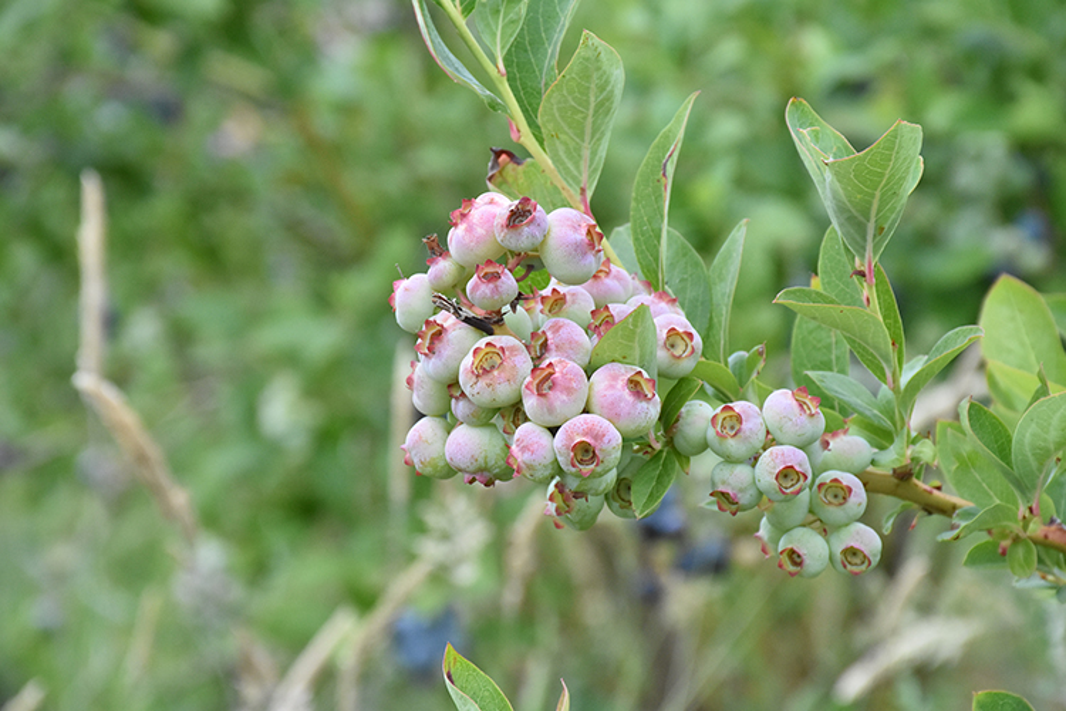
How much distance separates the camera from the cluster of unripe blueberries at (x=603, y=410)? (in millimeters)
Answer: 195
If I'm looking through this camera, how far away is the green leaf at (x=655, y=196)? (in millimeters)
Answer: 222
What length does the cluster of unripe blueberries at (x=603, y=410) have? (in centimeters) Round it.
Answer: 9
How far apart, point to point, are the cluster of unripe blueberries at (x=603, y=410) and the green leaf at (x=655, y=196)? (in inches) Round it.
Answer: 2
